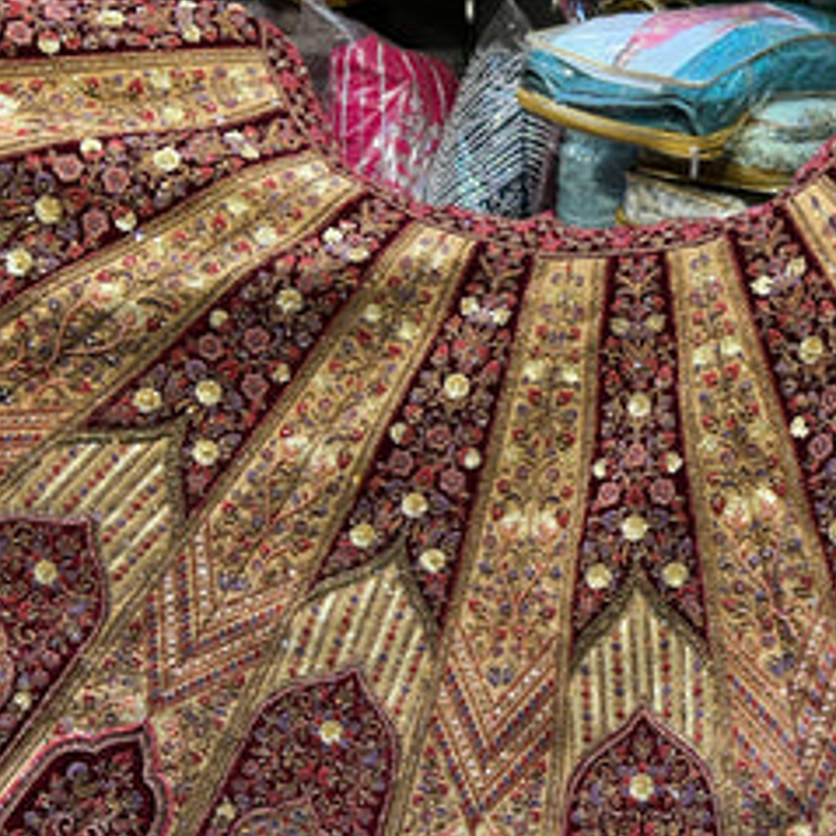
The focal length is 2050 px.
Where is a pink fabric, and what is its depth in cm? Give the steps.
Location: (386, 110)
Edge pixels: (372, 33), (404, 190)
Span in the image = √((404 − 372)² + (190 − 33)²) = 160 px
True span ≈ 18.0 cm
Depth = focal length × true span ÷ span in the image = 2050 × 18.0 ÷ 160 = 230.6 cm
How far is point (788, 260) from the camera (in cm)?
158.4
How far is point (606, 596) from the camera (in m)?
1.615
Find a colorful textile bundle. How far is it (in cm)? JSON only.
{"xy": [690, 68], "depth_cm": 192.7}
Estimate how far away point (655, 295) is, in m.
1.611
